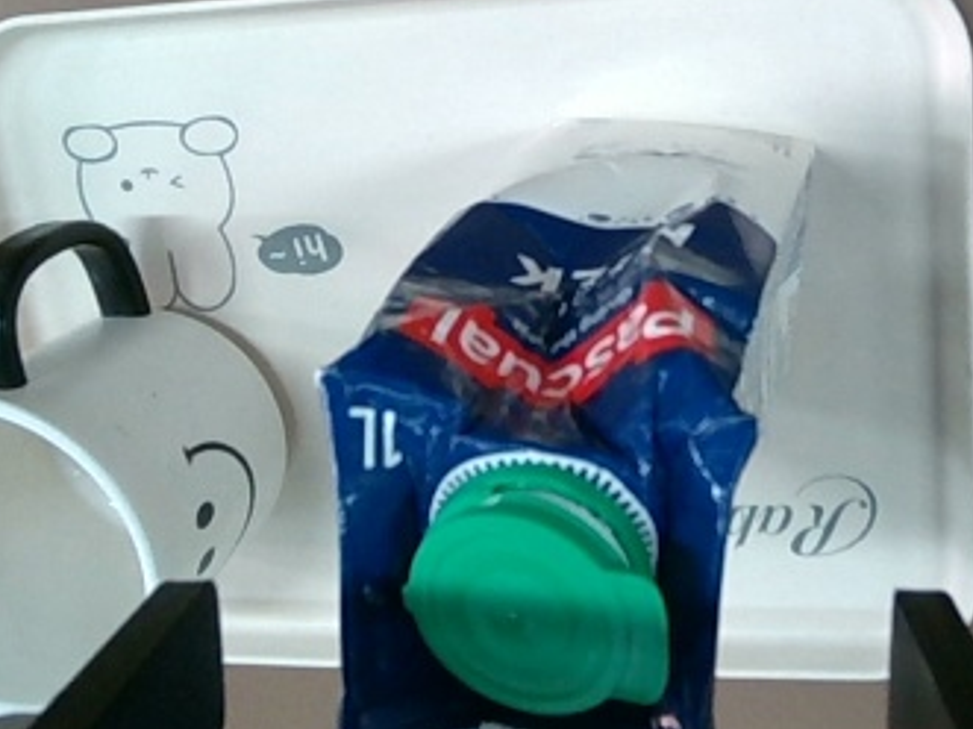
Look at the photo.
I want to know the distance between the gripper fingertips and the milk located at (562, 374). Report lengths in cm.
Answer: approx. 3.5 cm
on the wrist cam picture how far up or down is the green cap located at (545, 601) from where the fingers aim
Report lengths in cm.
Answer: up: 1.4 cm
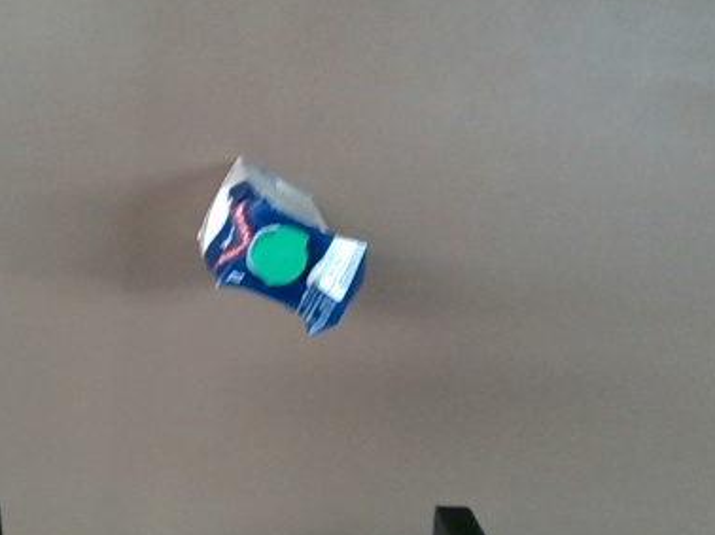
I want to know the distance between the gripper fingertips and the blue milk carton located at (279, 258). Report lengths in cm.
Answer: approx. 26.7 cm
